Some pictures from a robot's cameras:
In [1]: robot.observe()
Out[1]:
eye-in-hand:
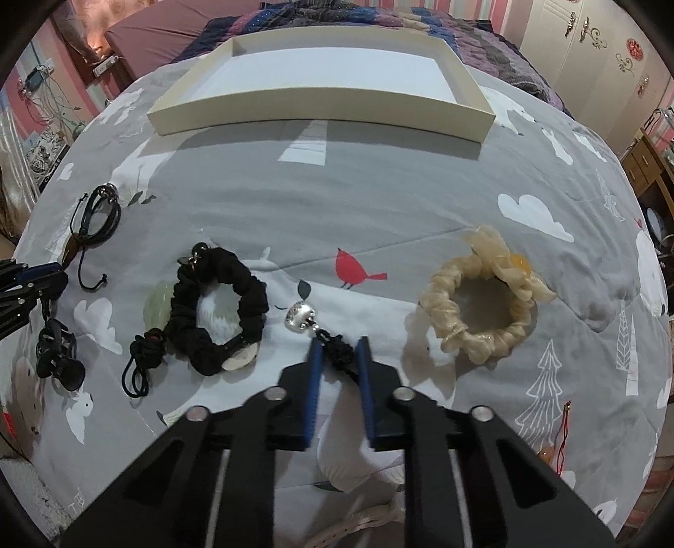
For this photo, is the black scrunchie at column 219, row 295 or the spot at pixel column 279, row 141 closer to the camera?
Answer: black scrunchie at column 219, row 295
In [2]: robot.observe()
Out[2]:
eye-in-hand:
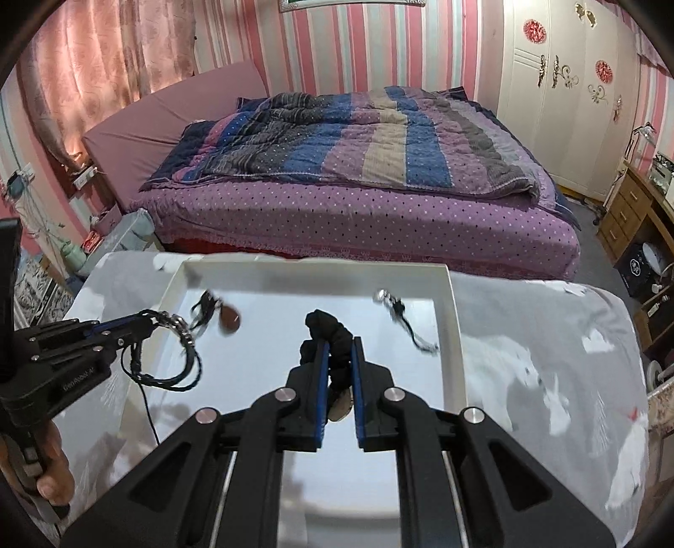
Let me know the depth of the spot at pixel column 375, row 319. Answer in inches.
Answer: 10.6
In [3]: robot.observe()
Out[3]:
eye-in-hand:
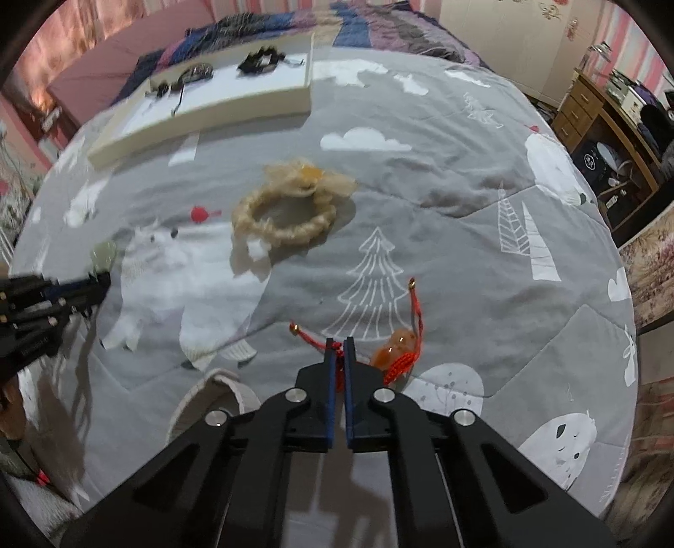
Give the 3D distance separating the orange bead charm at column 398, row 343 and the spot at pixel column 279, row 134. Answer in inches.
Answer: 8.5
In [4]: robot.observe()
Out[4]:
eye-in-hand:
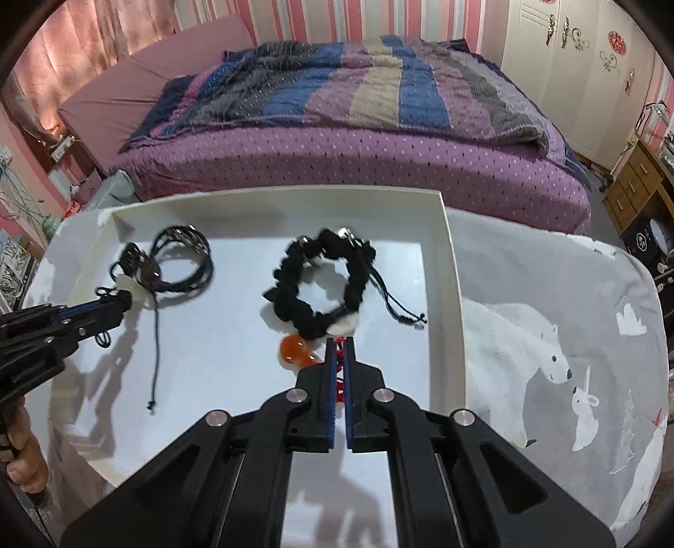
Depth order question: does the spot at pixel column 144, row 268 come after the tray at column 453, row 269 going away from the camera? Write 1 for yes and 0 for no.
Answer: 1
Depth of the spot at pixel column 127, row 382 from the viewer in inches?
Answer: 5.8
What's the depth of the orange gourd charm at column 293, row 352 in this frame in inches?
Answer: 5.9
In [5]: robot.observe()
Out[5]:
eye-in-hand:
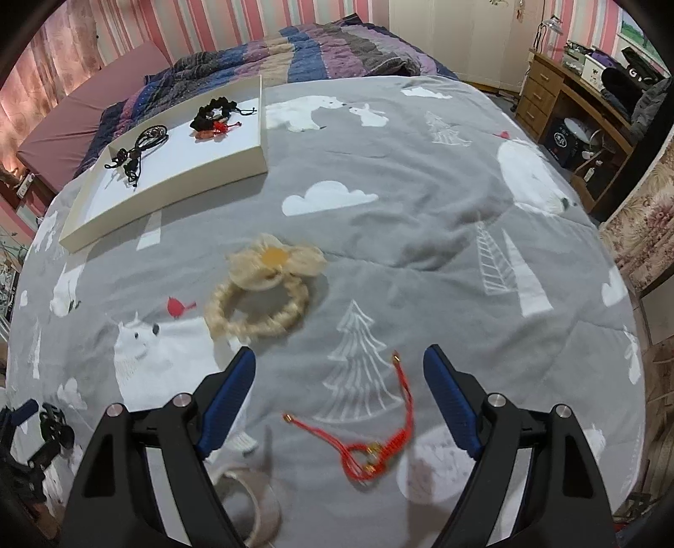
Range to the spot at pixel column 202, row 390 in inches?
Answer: 3.1
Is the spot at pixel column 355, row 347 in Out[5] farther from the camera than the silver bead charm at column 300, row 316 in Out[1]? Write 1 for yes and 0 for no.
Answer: 1
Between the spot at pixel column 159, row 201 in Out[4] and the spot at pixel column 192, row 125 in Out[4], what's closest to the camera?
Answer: spot at pixel column 159, row 201 in Out[4]
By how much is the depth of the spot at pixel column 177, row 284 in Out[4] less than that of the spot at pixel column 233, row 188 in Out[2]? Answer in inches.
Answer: 32.4
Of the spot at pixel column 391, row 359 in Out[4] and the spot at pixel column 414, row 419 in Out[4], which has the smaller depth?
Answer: spot at pixel column 414, row 419 in Out[4]
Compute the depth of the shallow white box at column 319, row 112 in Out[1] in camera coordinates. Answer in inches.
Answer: 7.2
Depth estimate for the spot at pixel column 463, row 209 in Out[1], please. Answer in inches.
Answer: 6.2
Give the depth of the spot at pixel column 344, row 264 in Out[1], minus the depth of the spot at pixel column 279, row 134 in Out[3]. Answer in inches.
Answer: -3.1
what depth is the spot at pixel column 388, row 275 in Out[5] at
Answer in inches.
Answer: 7.2
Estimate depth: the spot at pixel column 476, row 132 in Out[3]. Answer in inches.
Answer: 8.8
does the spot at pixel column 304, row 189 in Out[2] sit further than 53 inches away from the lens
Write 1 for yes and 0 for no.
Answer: 0
